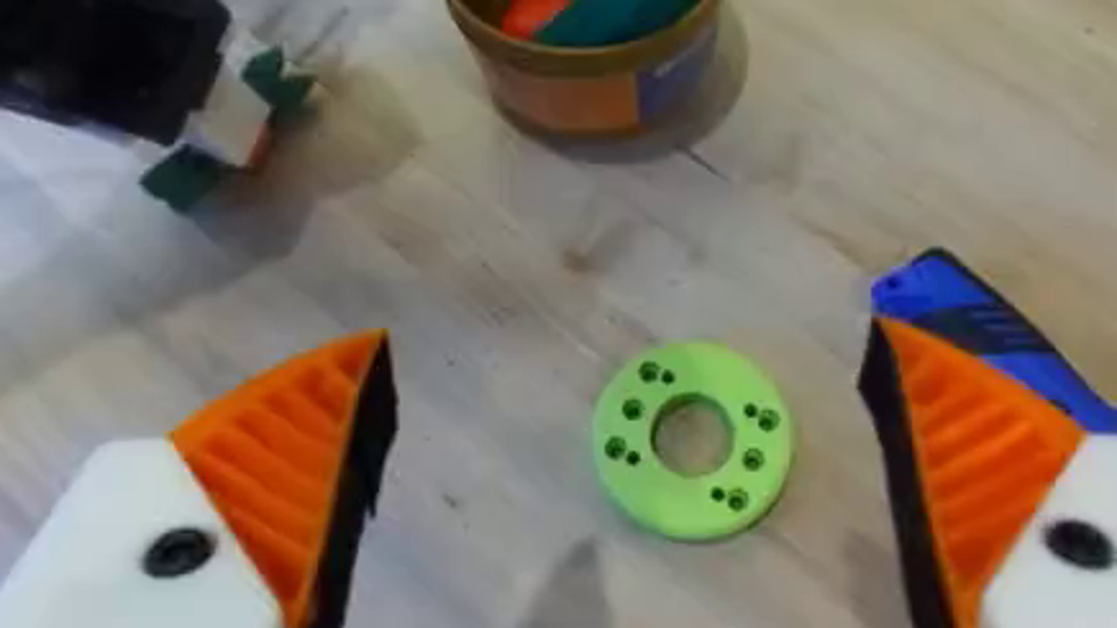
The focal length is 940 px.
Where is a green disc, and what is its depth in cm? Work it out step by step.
Location: (703, 506)
Edges: (593, 440), (790, 440)
Apparent span = 790 - 593 = 197 px
True span ~ 8.8 cm
Depth = focal length * true span / apparent span = 940 * 8.8 / 197 = 42.0 cm
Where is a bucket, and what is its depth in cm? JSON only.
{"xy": [572, 90], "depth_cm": 43.2}
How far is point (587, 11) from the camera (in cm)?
40.3
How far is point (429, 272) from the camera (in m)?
0.479
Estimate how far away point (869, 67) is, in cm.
51.2
